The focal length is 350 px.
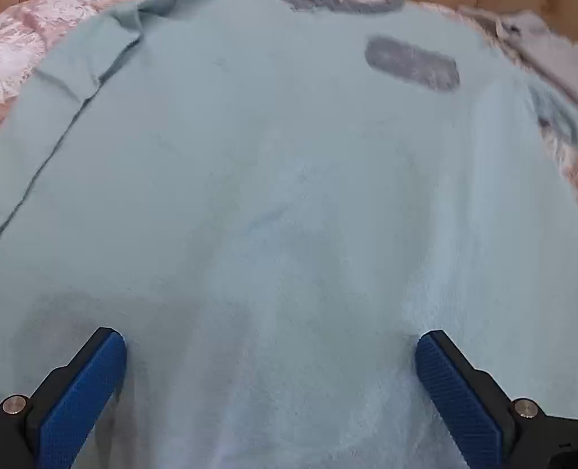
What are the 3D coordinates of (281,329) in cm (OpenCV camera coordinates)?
(-0.2, 3.2, 11.3)

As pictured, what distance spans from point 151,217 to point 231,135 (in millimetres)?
57

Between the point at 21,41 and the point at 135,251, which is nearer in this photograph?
the point at 135,251

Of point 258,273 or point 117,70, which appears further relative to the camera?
point 117,70

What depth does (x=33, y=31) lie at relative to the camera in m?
0.271

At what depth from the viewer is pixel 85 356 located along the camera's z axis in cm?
8.3

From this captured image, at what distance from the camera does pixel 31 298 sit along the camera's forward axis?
113 millimetres

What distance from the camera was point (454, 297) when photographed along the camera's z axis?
121 millimetres

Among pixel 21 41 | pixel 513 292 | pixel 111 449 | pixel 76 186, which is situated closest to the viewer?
pixel 111 449

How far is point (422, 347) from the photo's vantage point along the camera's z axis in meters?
0.105

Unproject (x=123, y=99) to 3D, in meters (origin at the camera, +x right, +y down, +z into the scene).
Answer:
(-0.097, -0.080, 0.179)

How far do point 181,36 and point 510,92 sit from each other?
0.818ft

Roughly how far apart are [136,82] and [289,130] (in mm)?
108

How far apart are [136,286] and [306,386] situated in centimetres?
7.0

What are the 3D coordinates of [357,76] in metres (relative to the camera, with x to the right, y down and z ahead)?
(0.043, -0.097, 0.198)

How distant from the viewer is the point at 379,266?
12.7cm

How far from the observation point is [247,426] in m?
0.096

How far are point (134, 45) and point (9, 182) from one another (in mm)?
139

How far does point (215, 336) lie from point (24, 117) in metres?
0.198

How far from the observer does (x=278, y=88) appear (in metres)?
0.185

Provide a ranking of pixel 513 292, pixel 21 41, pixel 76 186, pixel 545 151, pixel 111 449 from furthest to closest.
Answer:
pixel 21 41
pixel 545 151
pixel 76 186
pixel 513 292
pixel 111 449

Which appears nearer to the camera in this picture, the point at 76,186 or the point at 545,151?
the point at 76,186

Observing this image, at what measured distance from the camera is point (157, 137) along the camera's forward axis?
0.161m
